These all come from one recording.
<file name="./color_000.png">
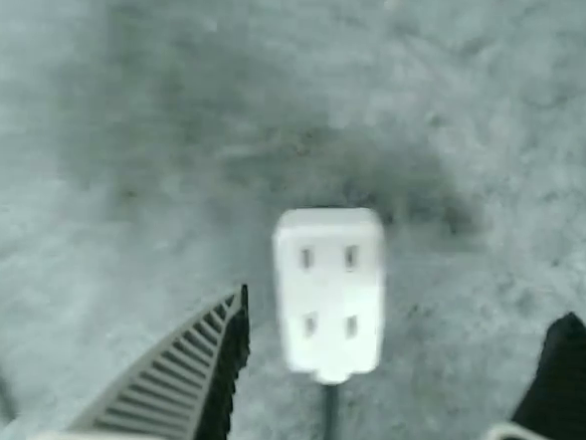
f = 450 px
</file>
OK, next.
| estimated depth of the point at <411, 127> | 5.3 inches |
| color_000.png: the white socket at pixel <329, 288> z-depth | 5.1 inches |
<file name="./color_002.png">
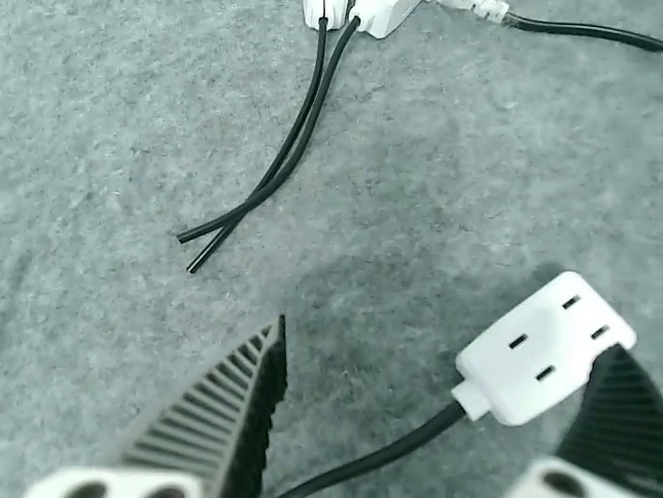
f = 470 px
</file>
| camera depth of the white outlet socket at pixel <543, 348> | 5.8 inches |
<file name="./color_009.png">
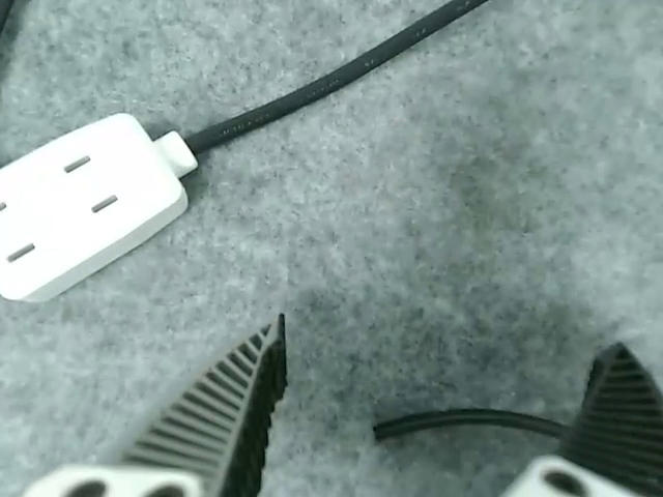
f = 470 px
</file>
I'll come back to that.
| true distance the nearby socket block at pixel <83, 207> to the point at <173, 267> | 1.2 inches |
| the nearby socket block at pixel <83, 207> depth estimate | 4.5 inches |
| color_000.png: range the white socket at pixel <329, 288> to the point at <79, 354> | 4.1 inches |
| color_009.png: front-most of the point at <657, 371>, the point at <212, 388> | the point at <212, 388> |
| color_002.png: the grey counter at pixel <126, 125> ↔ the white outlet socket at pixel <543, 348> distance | 8.0 inches |
